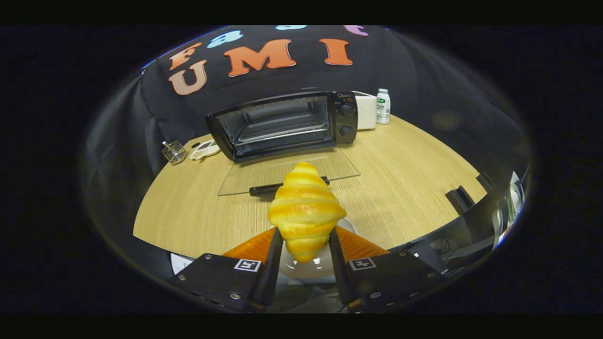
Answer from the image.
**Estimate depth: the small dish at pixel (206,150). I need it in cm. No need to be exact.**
53

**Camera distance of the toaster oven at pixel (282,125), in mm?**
455

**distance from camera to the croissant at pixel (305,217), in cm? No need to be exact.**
12

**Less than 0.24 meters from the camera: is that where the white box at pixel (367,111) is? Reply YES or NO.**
NO

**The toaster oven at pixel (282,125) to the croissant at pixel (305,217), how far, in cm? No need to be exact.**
41

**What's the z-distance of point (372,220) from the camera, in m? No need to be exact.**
0.24

